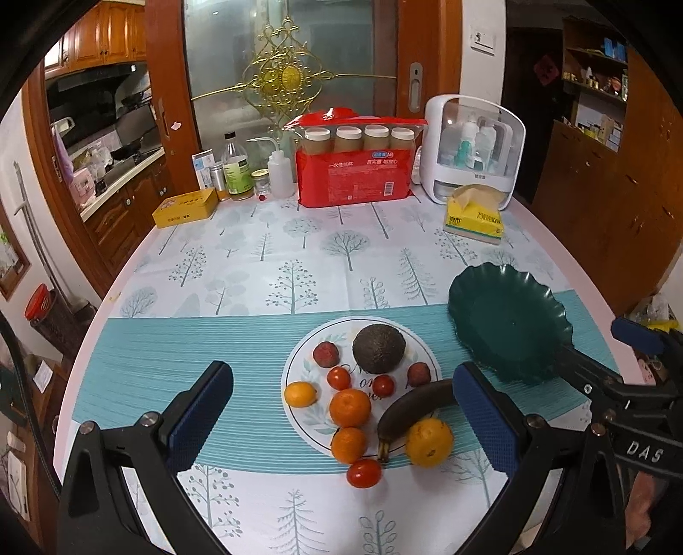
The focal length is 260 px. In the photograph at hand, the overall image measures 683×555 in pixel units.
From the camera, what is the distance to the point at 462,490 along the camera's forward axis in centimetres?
20.3

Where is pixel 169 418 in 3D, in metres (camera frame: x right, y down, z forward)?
(-0.057, 0.043, 0.066)

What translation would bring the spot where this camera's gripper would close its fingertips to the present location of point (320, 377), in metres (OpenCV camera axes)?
(-0.024, 0.076, 0.188)

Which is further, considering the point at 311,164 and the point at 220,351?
the point at 311,164

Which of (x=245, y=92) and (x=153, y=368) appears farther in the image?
(x=245, y=92)

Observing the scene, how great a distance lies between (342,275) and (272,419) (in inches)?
10.25

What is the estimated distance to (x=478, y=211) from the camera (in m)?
0.50

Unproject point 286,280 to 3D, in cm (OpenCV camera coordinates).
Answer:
(-9.2, -1.4, 44.1)

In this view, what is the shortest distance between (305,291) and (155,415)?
359 millimetres

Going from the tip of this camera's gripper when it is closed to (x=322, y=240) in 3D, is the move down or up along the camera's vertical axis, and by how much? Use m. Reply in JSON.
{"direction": "up", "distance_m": 0.132}

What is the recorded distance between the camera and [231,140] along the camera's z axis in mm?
564

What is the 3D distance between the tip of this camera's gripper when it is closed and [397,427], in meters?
0.17

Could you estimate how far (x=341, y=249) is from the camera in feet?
1.63

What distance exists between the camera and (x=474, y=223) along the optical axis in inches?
19.57

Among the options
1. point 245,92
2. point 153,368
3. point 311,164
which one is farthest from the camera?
point 245,92

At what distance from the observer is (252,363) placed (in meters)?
0.33

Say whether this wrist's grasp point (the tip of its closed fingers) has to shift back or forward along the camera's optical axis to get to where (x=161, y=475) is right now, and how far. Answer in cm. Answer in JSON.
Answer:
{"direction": "back", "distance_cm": 8.8}

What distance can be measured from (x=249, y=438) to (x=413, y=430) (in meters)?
0.18

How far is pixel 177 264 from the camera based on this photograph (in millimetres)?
484

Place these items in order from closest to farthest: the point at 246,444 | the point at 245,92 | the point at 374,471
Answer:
1. the point at 374,471
2. the point at 246,444
3. the point at 245,92

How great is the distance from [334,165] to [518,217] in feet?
1.75

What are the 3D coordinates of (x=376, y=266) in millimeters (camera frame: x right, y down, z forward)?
(65, -41, 462)

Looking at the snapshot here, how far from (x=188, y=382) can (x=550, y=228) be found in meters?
2.45

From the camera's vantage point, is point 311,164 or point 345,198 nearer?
point 311,164

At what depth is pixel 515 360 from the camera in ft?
1.01

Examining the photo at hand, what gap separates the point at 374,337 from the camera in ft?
0.97

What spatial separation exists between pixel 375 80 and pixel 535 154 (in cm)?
203.9
